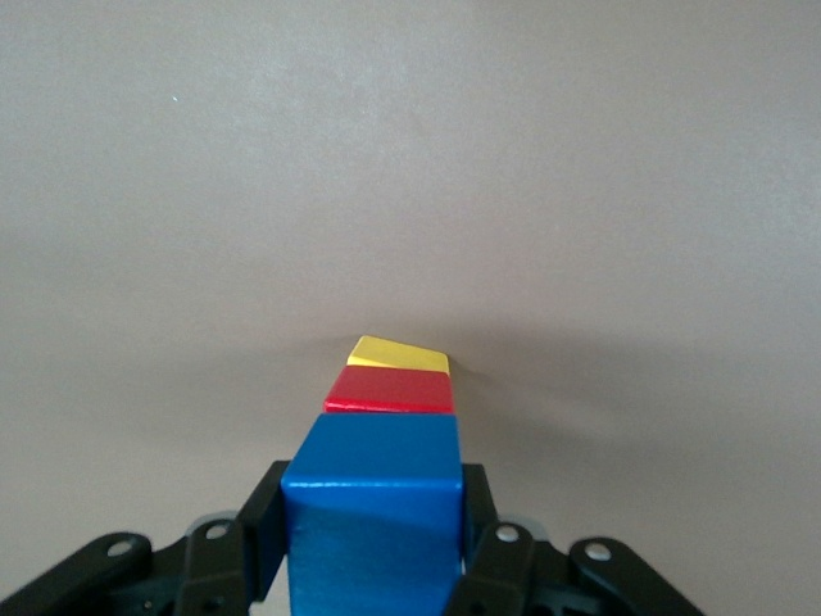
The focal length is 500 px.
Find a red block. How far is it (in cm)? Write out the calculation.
Location: (389, 390)
Edge pixels: (333, 388), (451, 390)
Size in the image = sqrt((451 - 333)**2 + (390 - 388)**2) = 118 px
True size ~ 4.7 cm
Depth = focal length * true size / size in the image = 500 * 4.7 / 118 = 19.9 cm
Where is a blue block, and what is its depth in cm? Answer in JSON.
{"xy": [371, 506], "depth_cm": 13.3}
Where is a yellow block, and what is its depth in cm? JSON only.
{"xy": [397, 354], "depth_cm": 25.1}
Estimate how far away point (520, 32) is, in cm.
24.7
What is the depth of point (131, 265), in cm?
27.6
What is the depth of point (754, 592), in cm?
29.6
